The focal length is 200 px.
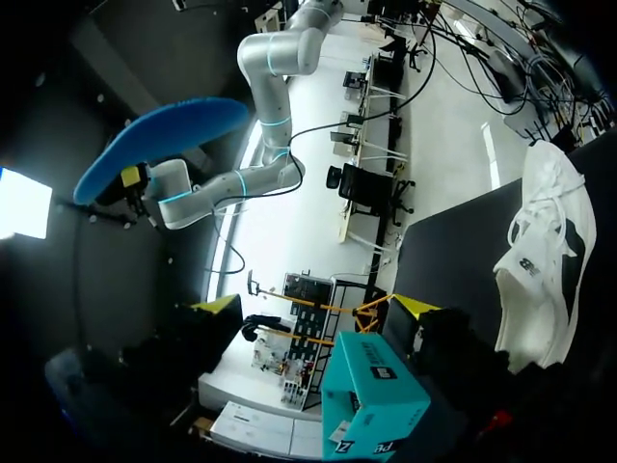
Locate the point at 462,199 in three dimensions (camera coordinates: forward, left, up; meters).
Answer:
(1.297, -1.194, 0.223)

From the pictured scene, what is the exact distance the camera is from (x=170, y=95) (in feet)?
5.959

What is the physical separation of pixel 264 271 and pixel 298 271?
54.6 centimetres

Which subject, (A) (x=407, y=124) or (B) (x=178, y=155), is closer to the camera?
(B) (x=178, y=155)

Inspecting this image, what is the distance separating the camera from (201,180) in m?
3.007

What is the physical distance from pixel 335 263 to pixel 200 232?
7.493ft

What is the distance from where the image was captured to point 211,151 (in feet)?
10.342

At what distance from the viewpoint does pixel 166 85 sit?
1652 millimetres

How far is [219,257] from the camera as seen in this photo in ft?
9.791

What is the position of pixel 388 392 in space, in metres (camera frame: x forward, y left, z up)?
(0.280, -0.147, -0.325)

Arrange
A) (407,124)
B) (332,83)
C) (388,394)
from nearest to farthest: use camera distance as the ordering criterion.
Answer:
(388,394)
(407,124)
(332,83)

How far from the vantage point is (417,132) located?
2.343 m

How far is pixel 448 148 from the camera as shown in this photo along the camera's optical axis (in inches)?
60.84

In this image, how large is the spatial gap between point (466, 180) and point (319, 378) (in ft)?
11.862

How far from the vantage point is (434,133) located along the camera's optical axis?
1860 millimetres

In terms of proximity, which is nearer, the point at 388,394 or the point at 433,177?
the point at 388,394

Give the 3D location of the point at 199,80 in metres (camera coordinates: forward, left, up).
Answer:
(2.232, 1.828, 2.348)

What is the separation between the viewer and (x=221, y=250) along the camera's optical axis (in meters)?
2.992

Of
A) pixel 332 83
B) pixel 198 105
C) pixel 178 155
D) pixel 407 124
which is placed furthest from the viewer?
pixel 332 83

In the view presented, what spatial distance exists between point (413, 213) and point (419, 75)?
2.234 meters

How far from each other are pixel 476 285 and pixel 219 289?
11.894ft

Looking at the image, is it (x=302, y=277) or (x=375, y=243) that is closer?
(x=302, y=277)

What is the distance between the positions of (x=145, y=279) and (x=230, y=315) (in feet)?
10.817
